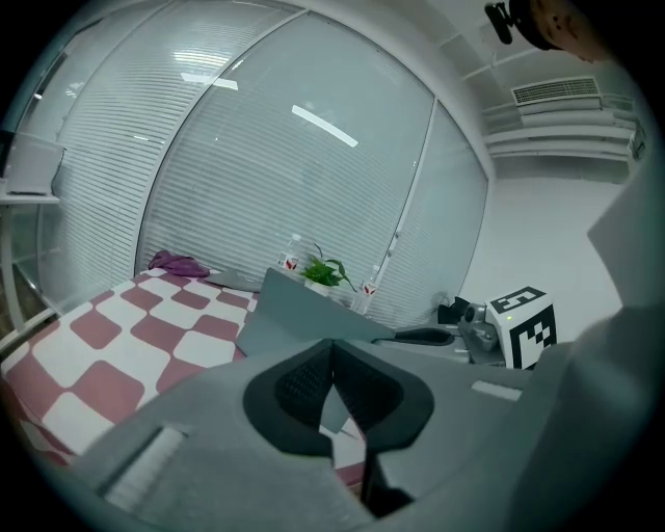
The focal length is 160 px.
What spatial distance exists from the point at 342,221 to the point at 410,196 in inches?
17.82

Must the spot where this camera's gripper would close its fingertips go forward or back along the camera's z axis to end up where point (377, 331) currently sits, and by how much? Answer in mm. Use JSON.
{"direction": "forward", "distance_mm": 56}

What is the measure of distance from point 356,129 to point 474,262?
153.1 cm

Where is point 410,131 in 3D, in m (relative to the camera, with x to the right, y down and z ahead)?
(0.466, -0.794, 0.709)

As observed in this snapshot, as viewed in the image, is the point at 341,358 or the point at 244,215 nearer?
the point at 341,358

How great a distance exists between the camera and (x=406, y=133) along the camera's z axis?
0.702 metres

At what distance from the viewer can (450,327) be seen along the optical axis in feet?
0.539

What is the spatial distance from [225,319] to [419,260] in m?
1.029

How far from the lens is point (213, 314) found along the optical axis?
28.8 centimetres

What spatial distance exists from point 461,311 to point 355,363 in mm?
1533

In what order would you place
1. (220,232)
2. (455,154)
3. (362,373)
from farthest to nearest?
(455,154) > (220,232) > (362,373)

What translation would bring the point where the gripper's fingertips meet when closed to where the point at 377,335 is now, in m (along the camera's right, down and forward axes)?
(0.043, 0.027, 0.056)

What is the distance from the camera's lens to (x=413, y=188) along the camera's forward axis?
2.575 feet

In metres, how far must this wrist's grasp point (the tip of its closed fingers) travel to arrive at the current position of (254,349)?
0.198

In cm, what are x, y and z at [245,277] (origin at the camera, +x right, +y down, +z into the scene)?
(-34.0, 5.3, 56.6)

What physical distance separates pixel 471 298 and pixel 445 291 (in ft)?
1.158

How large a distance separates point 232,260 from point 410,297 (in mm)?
1047

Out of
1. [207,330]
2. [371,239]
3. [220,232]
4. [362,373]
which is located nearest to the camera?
[362,373]

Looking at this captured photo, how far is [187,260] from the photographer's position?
384mm

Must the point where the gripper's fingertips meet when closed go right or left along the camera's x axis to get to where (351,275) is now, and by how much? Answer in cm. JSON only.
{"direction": "right", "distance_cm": 8.5}

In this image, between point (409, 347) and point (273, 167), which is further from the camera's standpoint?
point (273, 167)

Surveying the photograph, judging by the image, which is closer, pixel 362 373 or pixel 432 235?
pixel 362 373

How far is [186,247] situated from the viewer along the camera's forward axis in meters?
0.465

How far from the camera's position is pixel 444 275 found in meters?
1.098

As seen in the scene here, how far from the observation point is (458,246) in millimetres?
1103

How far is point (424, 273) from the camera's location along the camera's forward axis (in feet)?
3.241

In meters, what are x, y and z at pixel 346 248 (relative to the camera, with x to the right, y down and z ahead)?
(0.064, -0.073, 0.719)
